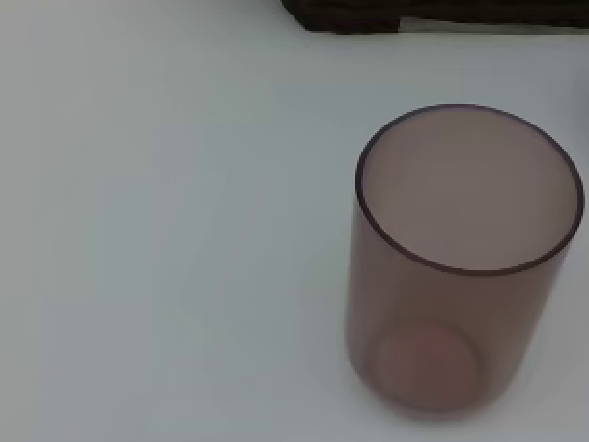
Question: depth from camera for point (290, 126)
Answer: 49.7 cm

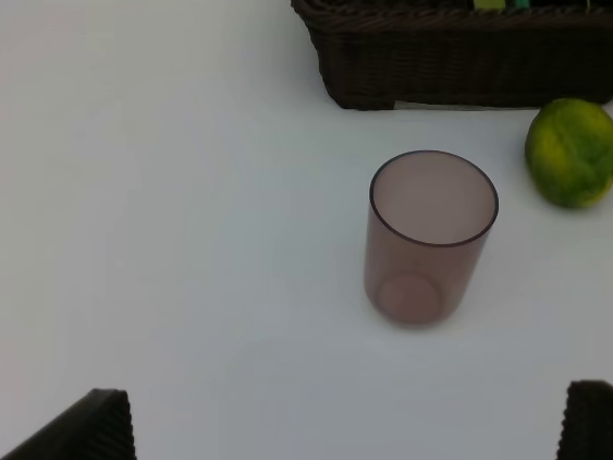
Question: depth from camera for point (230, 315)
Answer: 41.1 cm

